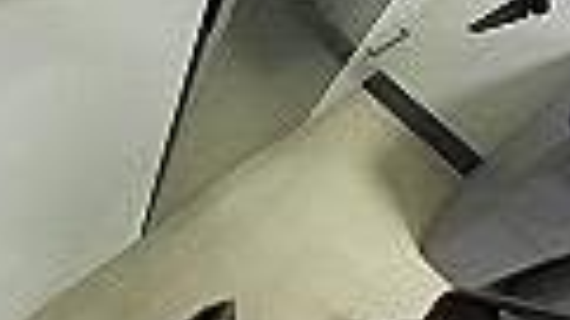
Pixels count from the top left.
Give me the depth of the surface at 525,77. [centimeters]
Roughly 135.0 centimeters.
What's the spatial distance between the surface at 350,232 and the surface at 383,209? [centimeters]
Roughly 17.0 centimeters.
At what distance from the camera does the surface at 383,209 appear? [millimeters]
Roughly 1410 millimeters.
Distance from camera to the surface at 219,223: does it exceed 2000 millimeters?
Nope.
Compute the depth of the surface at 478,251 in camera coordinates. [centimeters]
Roughly 118.0 centimeters.
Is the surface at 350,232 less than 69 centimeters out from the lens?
Nope.
